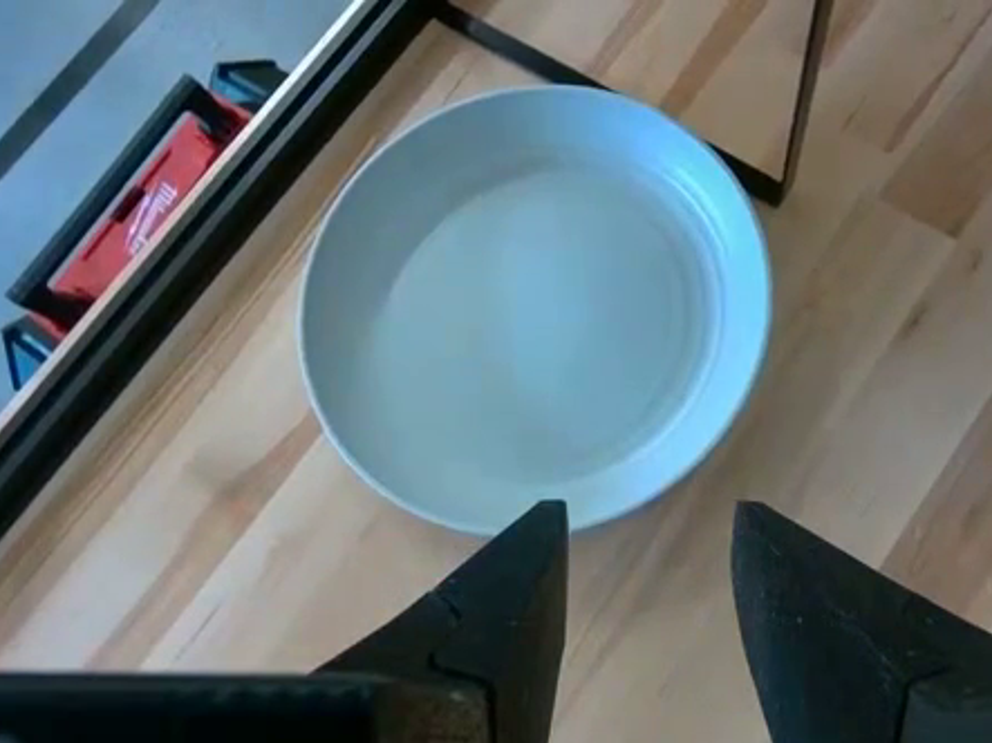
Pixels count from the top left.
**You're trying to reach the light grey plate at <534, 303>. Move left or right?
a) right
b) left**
b

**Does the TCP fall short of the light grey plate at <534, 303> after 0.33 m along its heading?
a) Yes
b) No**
b

